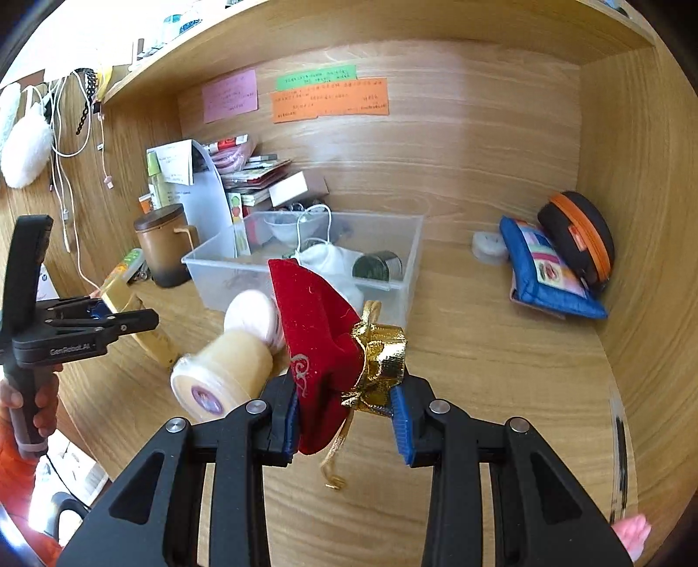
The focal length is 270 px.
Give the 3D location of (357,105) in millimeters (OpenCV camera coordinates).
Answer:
(19, -294, 356)

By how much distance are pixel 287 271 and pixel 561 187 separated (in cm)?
44.8

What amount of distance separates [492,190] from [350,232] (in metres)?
0.238

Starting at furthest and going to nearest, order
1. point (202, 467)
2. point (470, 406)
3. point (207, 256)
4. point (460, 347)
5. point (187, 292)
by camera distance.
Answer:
point (187, 292), point (207, 256), point (460, 347), point (470, 406), point (202, 467)

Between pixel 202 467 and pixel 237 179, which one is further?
pixel 237 179

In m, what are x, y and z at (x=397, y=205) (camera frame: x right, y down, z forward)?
(0.088, -0.141, 0.431)

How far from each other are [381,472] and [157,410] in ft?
0.665

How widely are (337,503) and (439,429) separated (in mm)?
122

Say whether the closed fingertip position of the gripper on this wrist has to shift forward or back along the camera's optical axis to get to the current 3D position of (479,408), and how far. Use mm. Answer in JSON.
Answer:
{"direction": "forward", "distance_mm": 55}

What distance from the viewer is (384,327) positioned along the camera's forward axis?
100mm

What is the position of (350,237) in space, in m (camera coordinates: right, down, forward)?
(0.007, -0.071, 0.365)

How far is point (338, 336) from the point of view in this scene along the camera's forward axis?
0.094m

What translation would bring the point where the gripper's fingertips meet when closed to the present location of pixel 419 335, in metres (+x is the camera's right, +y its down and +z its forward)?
(0.073, 0.009, 0.131)

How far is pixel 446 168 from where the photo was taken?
14.53 inches

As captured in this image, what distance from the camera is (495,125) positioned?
301mm

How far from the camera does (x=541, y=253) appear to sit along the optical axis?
0.255 meters

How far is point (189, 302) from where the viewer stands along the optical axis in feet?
1.087

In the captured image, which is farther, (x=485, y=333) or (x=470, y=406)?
(x=485, y=333)

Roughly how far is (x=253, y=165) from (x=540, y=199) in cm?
47.6

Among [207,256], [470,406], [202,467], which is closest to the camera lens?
[202,467]

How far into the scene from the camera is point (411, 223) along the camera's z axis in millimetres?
326

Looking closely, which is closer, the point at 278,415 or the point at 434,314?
the point at 278,415

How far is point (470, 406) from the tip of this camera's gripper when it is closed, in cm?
12.9

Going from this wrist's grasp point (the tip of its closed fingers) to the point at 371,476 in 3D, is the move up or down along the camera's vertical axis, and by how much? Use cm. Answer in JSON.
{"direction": "down", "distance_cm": 8.9}

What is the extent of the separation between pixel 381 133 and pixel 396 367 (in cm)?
39.6

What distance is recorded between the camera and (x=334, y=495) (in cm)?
13.9

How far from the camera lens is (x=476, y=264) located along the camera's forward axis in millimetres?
370
